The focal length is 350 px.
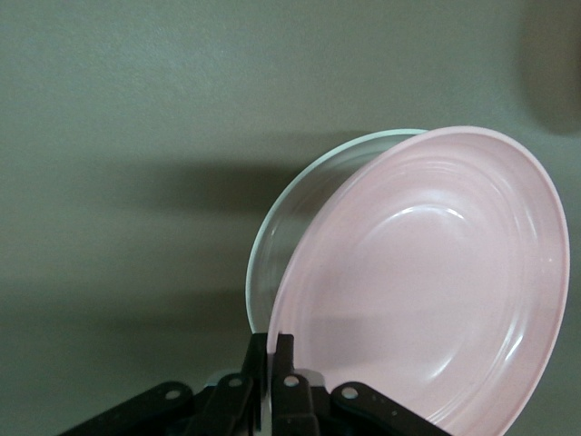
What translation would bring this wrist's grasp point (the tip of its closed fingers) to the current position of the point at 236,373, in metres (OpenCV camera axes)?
(-0.010, -0.009, -0.042)

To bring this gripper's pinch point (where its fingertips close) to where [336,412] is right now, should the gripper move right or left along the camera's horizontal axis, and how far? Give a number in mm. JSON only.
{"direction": "right", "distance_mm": 23}

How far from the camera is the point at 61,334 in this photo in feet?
0.724

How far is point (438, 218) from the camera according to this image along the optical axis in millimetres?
170

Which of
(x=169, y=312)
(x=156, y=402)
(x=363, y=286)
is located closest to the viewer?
(x=156, y=402)

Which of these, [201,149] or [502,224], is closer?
[502,224]

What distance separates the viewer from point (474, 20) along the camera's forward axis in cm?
22.5

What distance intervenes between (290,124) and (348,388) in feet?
0.516

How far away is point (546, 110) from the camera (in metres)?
0.254

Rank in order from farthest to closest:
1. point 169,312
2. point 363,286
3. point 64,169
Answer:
point 169,312 → point 64,169 → point 363,286

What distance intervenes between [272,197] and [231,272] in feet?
0.188

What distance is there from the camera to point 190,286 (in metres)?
0.231

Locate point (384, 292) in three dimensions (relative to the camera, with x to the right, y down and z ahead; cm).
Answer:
(4.5, 3.5, 17.4)

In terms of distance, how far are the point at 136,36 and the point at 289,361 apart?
0.182 m

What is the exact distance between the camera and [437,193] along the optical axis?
164mm

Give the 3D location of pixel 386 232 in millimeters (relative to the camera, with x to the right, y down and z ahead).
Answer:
(43, 5, 164)

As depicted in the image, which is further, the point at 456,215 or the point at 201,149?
the point at 201,149

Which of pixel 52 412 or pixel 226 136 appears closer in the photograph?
pixel 226 136

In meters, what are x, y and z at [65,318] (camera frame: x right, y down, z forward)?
(-0.143, 0.061, 0.219)

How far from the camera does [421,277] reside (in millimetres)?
178

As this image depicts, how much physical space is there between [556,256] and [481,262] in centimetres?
4.3

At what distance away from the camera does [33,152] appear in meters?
0.192

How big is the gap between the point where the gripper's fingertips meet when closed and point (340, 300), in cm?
4.1

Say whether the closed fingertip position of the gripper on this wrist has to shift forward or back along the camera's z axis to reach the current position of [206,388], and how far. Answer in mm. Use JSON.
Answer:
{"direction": "back", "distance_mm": 40}

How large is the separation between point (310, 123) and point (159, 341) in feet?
0.577

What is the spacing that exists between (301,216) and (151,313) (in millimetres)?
118

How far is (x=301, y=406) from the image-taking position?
0.100m
